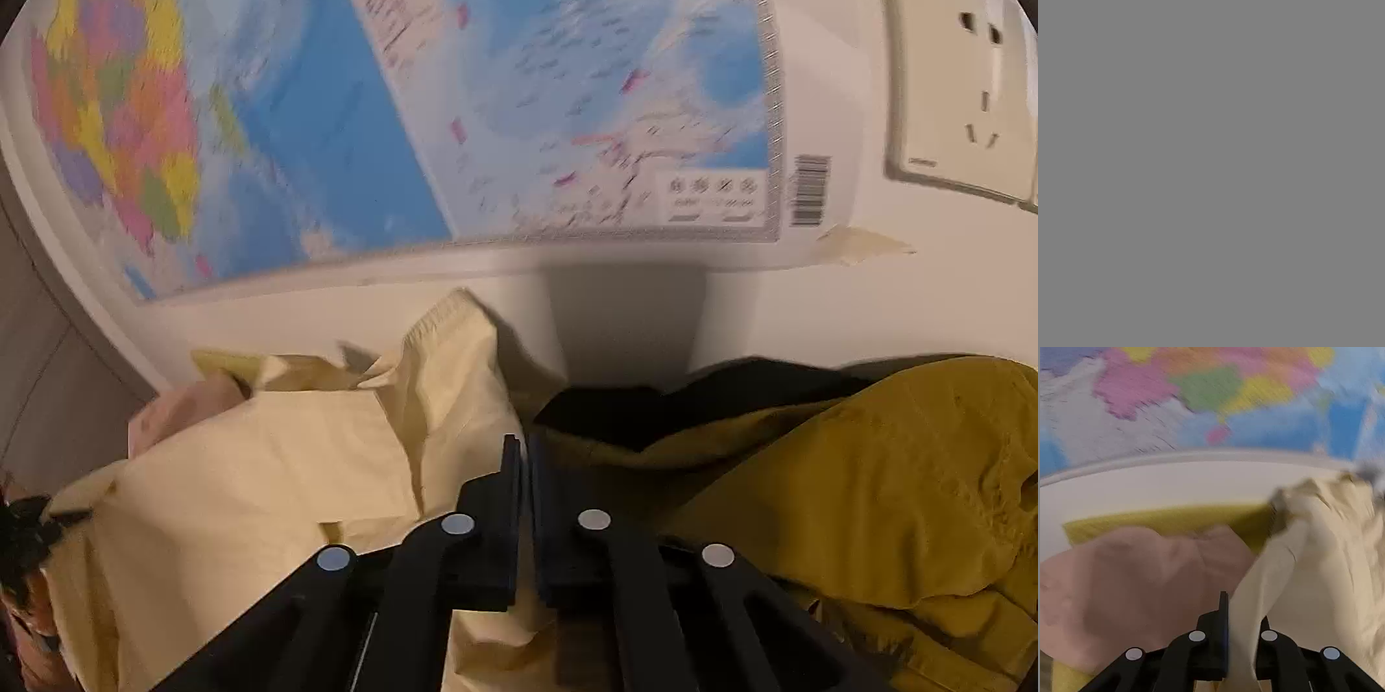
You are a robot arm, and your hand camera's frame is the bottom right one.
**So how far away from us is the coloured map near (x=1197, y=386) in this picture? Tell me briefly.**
The coloured map near (x=1197, y=386) lies at roughly 0.233 m from the camera.

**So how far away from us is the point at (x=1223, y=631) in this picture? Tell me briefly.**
The point at (x=1223, y=631) lies at roughly 0.076 m from the camera.

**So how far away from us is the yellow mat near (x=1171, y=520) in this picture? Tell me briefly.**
The yellow mat near (x=1171, y=520) lies at roughly 0.347 m from the camera.

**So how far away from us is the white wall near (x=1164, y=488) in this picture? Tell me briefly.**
The white wall near (x=1164, y=488) lies at roughly 0.323 m from the camera.

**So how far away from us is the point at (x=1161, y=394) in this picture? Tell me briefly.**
The point at (x=1161, y=394) lies at roughly 0.233 m from the camera.

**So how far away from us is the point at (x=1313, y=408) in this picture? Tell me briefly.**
The point at (x=1313, y=408) lies at roughly 0.266 m from the camera.

